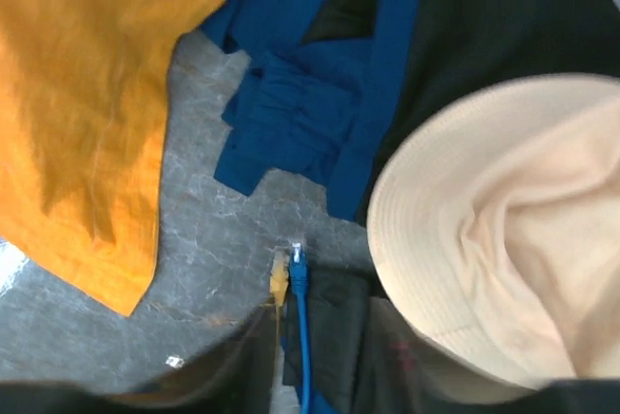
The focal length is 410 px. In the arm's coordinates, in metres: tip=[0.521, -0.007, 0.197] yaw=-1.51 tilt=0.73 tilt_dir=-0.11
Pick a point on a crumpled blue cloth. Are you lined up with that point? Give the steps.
Crumpled blue cloth: pixel (310, 115)
Going straight down, the gripper lands at: (290, 247)
Gap right in the image ≈ 0.011 m
Gap up in the image ≈ 0.091 m
Image right, in the arm's axes = (cos(yaw), sin(yaw)) = (cos(-1.51), sin(-1.51)) = (0.061, -0.998)
Image up, in the arm's axes = (-sin(yaw), cos(yaw)) = (0.998, 0.061)
Move = gap right × image right + gap up × image up = 0.011 × (0.061, -0.998) + 0.091 × (0.998, 0.061) = (0.091, -0.005) m
New position = tip + move = (0.521, -0.007) + (0.091, -0.005) = (0.612, -0.012) m
Distance to move = √(0.091² + (-0.005)²) = 0.091 m
Lined up (within 0.02 m)? 0.091 ≥ 0.02, so no
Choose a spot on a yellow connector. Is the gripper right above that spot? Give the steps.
Yellow connector: pixel (279, 279)
Going straight down, the gripper lands at: (290, 247)
Gap right in the image ≈ -0.009 m
Gap up in the image ≈ -0.022 m
Image right, in the arm's axes = (cos(yaw), sin(yaw)) = (cos(-1.51), sin(-1.51)) = (0.061, -0.998)
Image up, in the arm's axes = (-sin(yaw), cos(yaw)) = (0.998, 0.061)
Move = gap right × image right + gap up × image up = -0.009 × (0.061, -0.998) + (-0.022) × (0.998, 0.061) = (-0.023, 0.008) m
New position = tip + move = (0.521, -0.007) + (-0.023, 0.008) = (0.498, 0.001) m
Distance to move = √((-0.023)² + 0.008²) = 0.024 m
Lined up (within 0.02 m)? 0.024 ≥ 0.02, so no
